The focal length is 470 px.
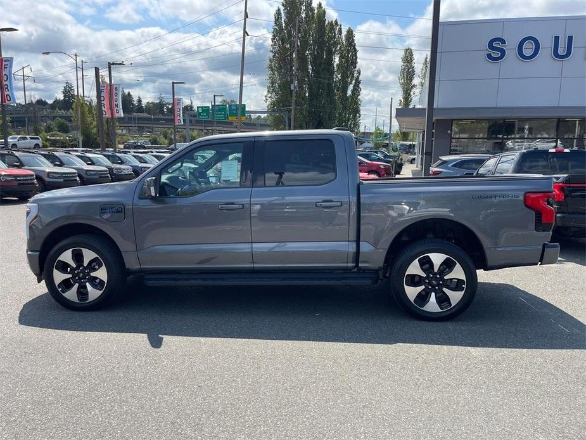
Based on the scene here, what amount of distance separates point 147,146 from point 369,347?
6104 centimetres

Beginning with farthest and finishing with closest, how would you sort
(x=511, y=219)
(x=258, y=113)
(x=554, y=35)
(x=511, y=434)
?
1. (x=258, y=113)
2. (x=554, y=35)
3. (x=511, y=219)
4. (x=511, y=434)

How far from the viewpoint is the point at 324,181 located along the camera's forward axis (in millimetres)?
4945

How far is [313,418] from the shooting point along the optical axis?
317cm

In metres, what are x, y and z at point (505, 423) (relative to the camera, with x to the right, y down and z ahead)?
(1.41, 1.35, 3.10)

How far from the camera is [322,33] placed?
4419cm

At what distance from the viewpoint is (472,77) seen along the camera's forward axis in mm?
22453

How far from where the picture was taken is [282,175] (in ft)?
16.4

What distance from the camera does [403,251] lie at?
4938 millimetres

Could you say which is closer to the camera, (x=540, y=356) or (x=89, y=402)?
(x=89, y=402)

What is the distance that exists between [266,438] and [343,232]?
241cm

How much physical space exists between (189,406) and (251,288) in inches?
112

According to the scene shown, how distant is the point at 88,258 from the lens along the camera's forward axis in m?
5.17

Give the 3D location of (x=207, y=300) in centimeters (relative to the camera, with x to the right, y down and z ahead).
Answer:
(-104, 98, 566)

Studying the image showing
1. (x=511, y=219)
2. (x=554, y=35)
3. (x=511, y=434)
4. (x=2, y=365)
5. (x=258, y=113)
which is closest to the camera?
(x=511, y=434)

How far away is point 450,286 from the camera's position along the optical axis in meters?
4.88

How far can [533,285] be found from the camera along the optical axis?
247 inches

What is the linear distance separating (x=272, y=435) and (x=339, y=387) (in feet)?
2.54

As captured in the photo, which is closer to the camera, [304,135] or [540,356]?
[540,356]

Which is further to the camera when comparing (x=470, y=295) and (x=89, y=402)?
(x=470, y=295)

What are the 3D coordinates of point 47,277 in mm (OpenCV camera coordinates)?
(-2748, 641, 5211)

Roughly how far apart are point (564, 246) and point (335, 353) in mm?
6796

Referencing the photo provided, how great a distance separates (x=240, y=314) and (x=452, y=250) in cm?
238
